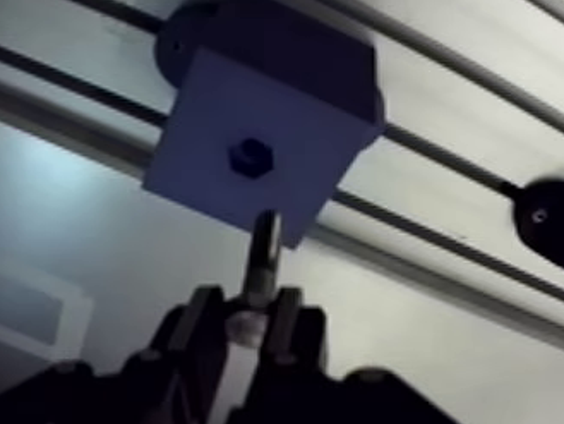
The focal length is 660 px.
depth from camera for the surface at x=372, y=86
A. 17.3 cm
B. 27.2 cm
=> B
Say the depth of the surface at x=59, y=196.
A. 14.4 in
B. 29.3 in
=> A
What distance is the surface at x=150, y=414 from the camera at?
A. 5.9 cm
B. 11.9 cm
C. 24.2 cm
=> B
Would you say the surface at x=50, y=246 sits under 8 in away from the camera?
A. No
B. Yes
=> A
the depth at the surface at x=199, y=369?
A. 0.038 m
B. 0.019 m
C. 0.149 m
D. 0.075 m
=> C
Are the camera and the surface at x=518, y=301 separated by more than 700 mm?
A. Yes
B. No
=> B
